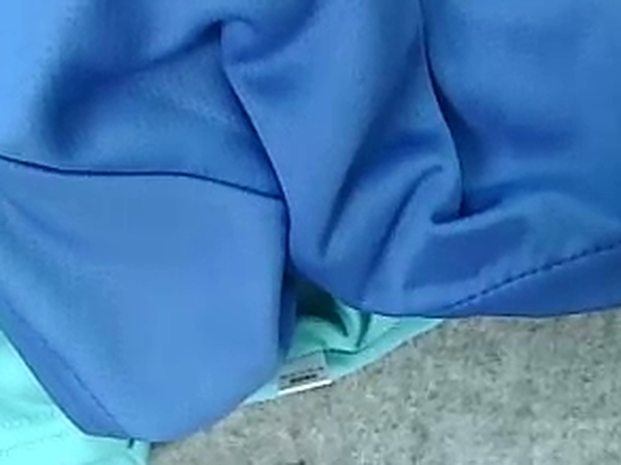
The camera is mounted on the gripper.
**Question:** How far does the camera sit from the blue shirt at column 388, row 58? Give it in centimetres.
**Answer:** 20.2 centimetres

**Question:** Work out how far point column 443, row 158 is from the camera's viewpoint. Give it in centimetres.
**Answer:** 22.0 centimetres

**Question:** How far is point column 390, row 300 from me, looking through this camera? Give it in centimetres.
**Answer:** 23.1 centimetres

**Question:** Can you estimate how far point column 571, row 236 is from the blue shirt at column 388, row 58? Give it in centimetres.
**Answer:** 6.1 centimetres

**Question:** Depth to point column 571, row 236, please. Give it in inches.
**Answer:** 8.7 inches

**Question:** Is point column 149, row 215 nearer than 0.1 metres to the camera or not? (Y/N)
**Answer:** N

